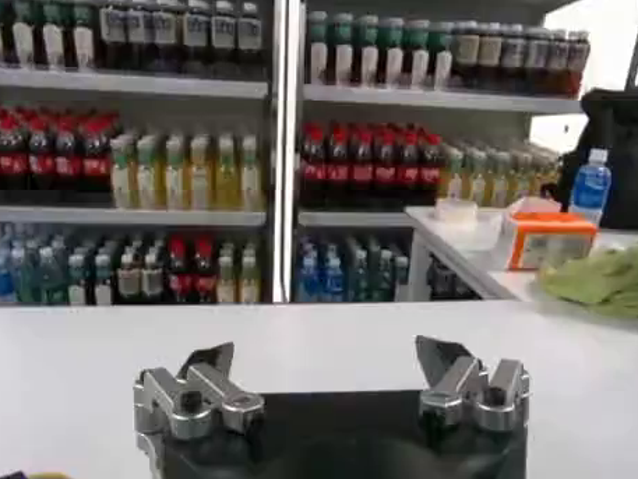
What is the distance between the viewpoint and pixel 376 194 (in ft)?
4.637

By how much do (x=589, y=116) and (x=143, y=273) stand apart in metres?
1.293

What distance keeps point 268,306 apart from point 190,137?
0.926m

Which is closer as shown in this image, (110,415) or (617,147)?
(110,415)

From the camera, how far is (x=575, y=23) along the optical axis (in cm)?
177.2

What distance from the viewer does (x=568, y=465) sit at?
14.91 inches

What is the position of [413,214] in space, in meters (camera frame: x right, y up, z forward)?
(0.241, 0.063, 1.179)

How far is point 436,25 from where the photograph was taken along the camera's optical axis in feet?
4.331

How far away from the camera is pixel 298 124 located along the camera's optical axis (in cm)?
119.9

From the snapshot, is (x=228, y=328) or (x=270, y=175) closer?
(x=228, y=328)

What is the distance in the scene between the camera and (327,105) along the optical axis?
156.5 cm

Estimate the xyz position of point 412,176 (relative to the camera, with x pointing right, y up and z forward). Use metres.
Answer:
(0.280, 0.187, 1.394)

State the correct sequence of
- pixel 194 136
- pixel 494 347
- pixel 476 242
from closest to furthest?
1. pixel 494 347
2. pixel 476 242
3. pixel 194 136

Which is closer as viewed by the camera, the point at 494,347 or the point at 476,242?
the point at 494,347

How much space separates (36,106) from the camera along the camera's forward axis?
4.906 feet

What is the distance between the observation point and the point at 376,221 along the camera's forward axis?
55.32 inches

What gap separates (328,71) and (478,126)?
689 mm

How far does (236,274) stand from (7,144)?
2.327 ft

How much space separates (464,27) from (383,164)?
1.462 feet

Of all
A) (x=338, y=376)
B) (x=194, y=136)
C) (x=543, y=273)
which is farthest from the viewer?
(x=194, y=136)

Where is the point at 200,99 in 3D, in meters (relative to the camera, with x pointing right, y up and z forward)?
(-0.403, 0.472, 1.577)

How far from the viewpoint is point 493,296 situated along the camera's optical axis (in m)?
0.816

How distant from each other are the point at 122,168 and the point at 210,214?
0.271 meters
